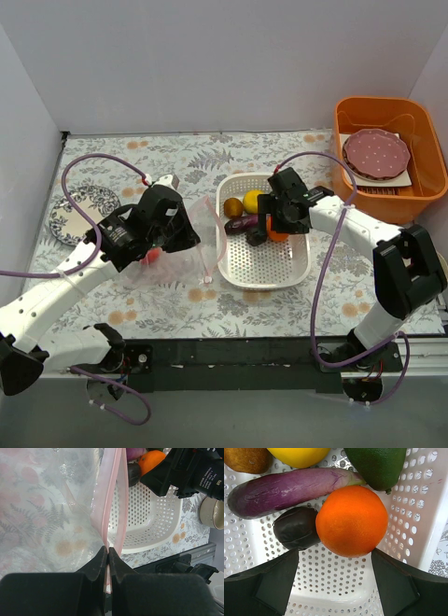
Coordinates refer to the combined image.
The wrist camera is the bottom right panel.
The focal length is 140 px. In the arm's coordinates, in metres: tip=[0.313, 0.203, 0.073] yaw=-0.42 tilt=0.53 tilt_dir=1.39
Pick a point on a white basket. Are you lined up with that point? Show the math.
White basket: pixel (423, 500)
Going straight down, the gripper lands at: (334, 551)
Error right in the image ≈ 0.075 m
Error up in the image ≈ 0.056 m
Image right, in the arm's axes = (cos(yaw), sin(yaw)) = (cos(-0.42), sin(-0.42)) = (0.913, -0.408)
Image up, in the arm's axes = (-sin(yaw), cos(yaw)) = (0.408, 0.913)
Move = error right × image right + error up × image up = 0.075 × (0.913, -0.408) + 0.056 × (0.408, 0.913) = (0.091, 0.021) m
Goal = tip + move = (0.313, 0.203) + (0.091, 0.021) = (0.404, 0.224) m
Length of the move = √(0.091² + 0.021²) = 0.093 m
Lined up (within 0.02 m)? 0.093 ≥ 0.02, so no
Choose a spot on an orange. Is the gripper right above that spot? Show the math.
Orange: pixel (351, 521)
Going straight down, the gripper lands at: (334, 551)
Error right in the image ≈ 0.018 m
Error up in the image ≈ 0.039 m
Image right, in the arm's axes = (cos(yaw), sin(yaw)) = (cos(-0.42), sin(-0.42)) = (0.913, -0.408)
Image up, in the arm's axes = (-sin(yaw), cos(yaw)) = (0.408, 0.913)
Move = error right × image right + error up × image up = 0.018 × (0.913, -0.408) + 0.039 × (0.408, 0.913) = (0.032, 0.028) m
Goal = tip + move = (0.313, 0.203) + (0.032, 0.028) = (0.345, 0.231) m
Length of the move = √(0.032² + 0.028²) = 0.043 m
Lined up (within 0.02 m)? 0.043 ≥ 0.02, so no
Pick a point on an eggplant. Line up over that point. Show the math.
Eggplant: pixel (287, 490)
Going straight down, the gripper lands at: (334, 551)
Error right in the image ≈ -0.052 m
Error up in the image ≈ 0.062 m
Image right, in the arm's axes = (cos(yaw), sin(yaw)) = (cos(-0.42), sin(-0.42)) = (0.913, -0.408)
Image up, in the arm's axes = (-sin(yaw), cos(yaw)) = (0.408, 0.913)
Move = error right × image right + error up × image up = -0.052 × (0.913, -0.408) + 0.062 × (0.408, 0.913) = (-0.022, 0.078) m
Goal = tip + move = (0.313, 0.203) + (-0.022, 0.078) = (0.291, 0.281) m
Length of the move = √((-0.022)² + 0.078²) = 0.081 m
Already lined up (within 0.02 m)? 0.081 ≥ 0.02, so no
